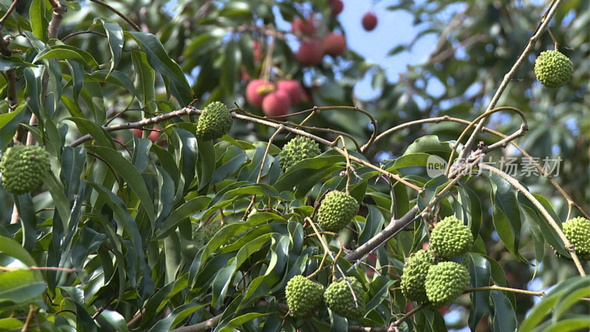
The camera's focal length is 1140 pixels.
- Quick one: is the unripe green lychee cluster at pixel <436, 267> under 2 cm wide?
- no
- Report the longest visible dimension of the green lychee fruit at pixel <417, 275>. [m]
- 0.035 m
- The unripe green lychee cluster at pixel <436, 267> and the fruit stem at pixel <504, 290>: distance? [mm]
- 64 mm
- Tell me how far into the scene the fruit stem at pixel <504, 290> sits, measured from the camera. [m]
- 0.768 m
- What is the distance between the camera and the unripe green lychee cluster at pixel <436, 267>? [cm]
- 73.3 cm
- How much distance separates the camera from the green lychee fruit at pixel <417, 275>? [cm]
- 75.2 cm
